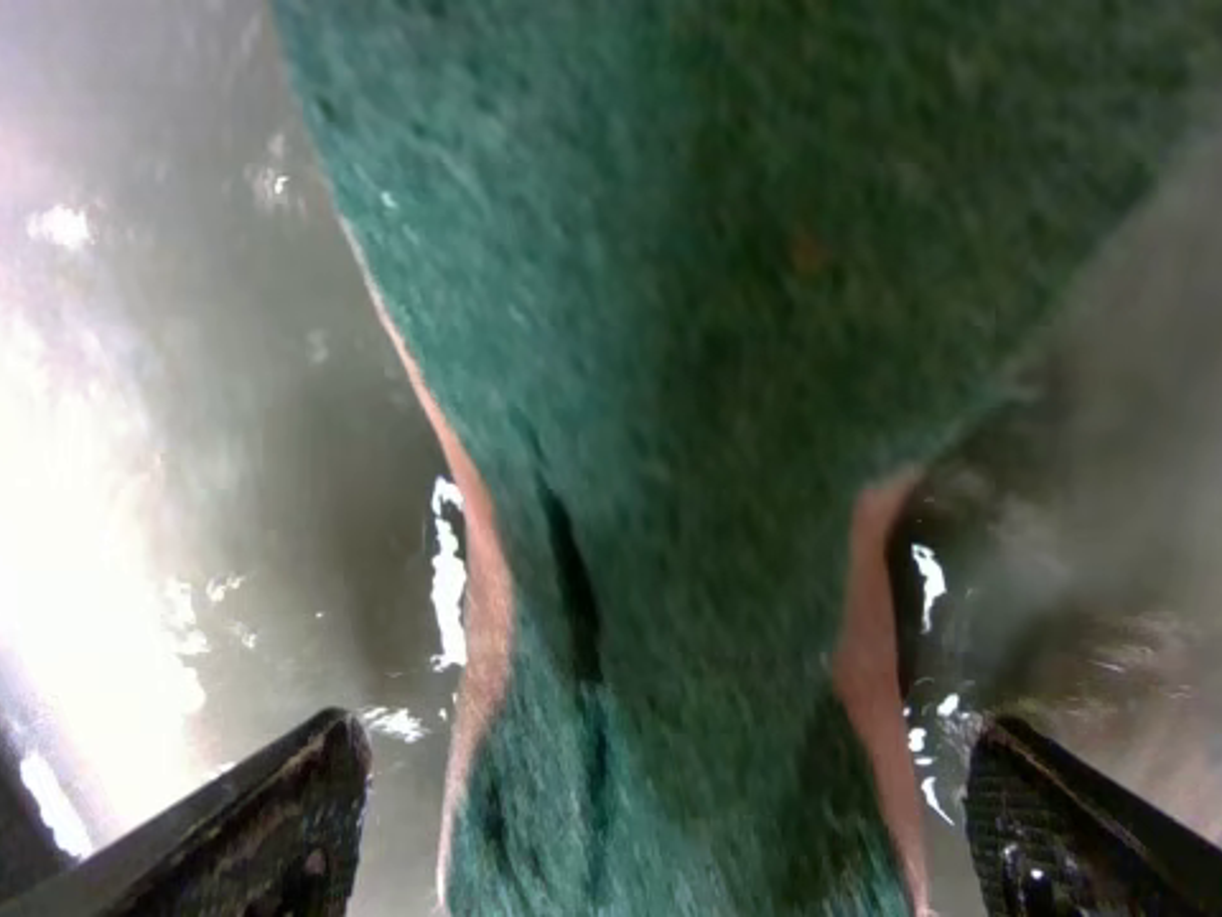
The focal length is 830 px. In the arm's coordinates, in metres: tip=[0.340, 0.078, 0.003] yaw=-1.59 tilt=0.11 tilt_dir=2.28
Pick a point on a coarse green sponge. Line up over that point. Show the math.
Coarse green sponge: pixel (696, 383)
Where the gripper would land: (660, 758)
Offset right in the picture ≈ 0.004 m
Offset up in the picture ≈ 0.048 m
Picture right, in the arm's axes = (cos(yaw), sin(yaw)) = (cos(-1.59), sin(-1.59)) = (-0.019, -1.000)
Picture up, in the arm's axes = (-sin(yaw), cos(yaw)) = (1.000, -0.019)
Move = offset right × picture right + offset up × picture up = 0.004 × (-0.019, -1.000) + 0.048 × (1.000, -0.019) = (0.048, -0.005) m
Target = tip + move = (0.340, 0.078) + (0.048, -0.005) = (0.388, 0.073) m
Length of the move = √(0.048² + (-0.005)²) = 0.048 m
Already lined up (within 0.02 m)? 0.048 ≥ 0.02, so no
